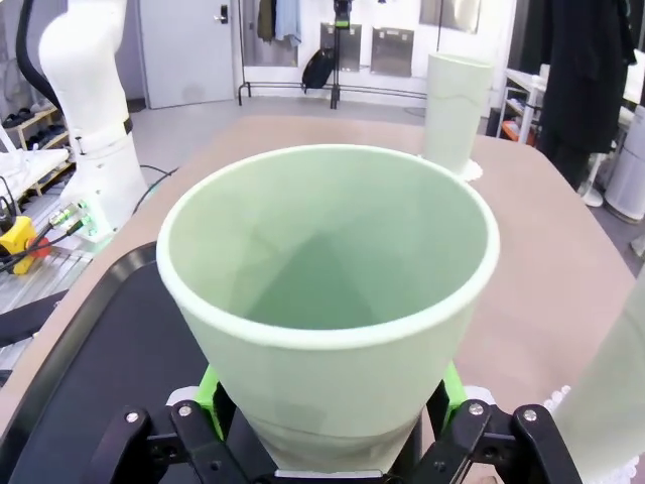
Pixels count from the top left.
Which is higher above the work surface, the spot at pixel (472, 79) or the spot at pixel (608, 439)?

The spot at pixel (472, 79)

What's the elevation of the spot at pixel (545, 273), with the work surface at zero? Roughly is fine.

Roughly 0 mm

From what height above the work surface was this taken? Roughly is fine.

Roughly 213 mm

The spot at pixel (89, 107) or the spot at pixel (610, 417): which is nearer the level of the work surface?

The spot at pixel (610, 417)

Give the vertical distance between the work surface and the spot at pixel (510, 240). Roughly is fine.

Roughly 0 mm

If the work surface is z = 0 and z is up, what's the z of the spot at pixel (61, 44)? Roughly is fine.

Roughly 209 mm

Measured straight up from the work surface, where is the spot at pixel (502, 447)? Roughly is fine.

Roughly 118 mm

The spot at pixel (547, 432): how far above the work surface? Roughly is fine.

Roughly 128 mm

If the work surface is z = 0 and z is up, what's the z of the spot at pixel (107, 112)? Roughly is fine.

Roughly 79 mm

